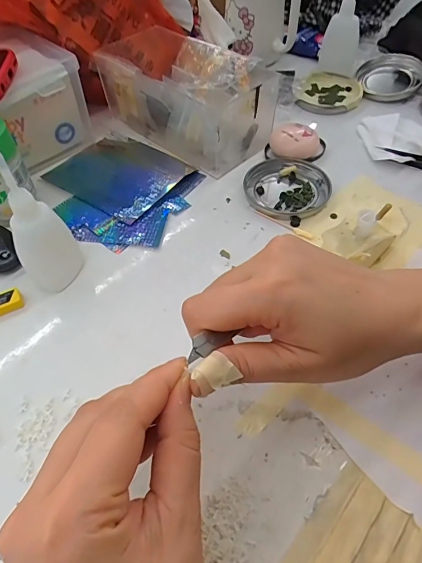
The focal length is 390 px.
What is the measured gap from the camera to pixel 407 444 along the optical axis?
0.739 ft

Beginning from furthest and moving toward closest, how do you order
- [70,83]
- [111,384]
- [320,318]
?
[70,83]
[111,384]
[320,318]

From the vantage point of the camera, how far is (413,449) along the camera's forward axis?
22.3cm

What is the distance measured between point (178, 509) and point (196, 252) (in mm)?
214

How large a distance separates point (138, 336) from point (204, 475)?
4.21 inches

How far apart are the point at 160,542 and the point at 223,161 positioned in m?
0.33

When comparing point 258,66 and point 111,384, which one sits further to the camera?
point 258,66

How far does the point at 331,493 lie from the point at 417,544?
0.05 meters

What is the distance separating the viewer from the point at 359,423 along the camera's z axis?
0.23 m

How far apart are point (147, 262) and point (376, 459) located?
21.6 centimetres

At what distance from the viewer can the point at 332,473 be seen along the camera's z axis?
219mm

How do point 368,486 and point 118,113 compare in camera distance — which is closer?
point 368,486

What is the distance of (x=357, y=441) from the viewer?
22.7 centimetres

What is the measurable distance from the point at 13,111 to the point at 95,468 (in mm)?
341

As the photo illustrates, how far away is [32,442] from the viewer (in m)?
0.23

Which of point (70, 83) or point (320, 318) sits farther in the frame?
point (70, 83)

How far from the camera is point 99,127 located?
0.44 metres

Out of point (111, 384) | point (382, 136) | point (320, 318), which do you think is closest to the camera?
point (320, 318)

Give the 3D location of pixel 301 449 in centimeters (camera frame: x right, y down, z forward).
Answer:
(5.4, 10.1, 22.8)

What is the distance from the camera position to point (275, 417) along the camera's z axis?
0.24 metres

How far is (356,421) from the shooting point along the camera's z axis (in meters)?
0.23

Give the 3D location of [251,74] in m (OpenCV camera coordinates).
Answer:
(0.040, -0.202, 0.384)

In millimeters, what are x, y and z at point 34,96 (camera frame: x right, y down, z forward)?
(-159, -166, 355)
